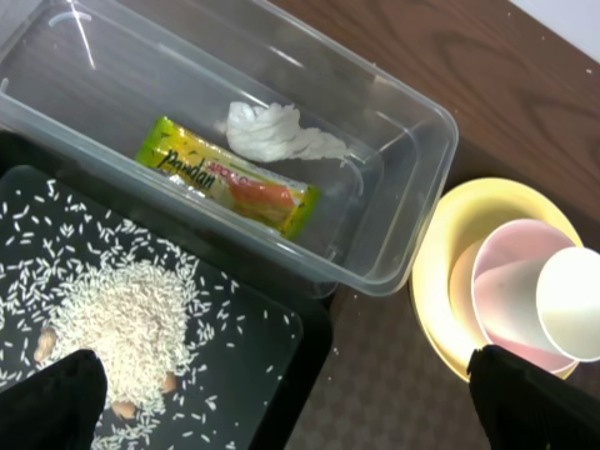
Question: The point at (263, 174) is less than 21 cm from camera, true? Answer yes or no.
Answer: no

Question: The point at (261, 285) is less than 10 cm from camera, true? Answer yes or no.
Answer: no

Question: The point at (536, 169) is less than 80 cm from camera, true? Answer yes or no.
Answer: yes

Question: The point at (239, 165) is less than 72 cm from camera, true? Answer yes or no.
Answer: yes

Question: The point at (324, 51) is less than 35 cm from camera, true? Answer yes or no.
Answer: yes

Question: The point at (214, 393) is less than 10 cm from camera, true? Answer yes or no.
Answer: no

